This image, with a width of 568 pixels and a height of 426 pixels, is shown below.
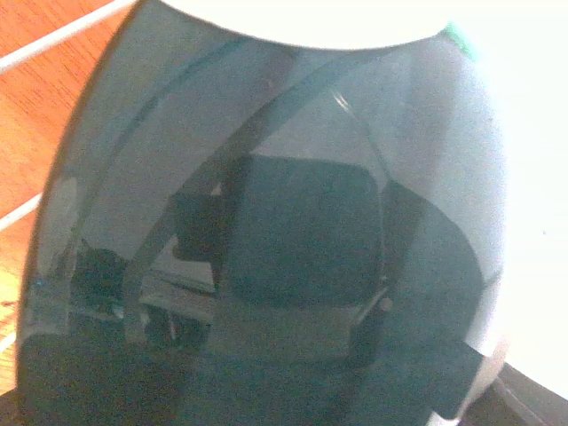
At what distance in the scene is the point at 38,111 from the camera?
0.313 feet

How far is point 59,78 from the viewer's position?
9.6cm

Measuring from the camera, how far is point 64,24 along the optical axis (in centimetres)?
9.2

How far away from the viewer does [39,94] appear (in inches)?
3.70

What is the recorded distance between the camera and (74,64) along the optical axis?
0.098m

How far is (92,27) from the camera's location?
0.319ft

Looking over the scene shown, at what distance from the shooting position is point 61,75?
0.096 meters
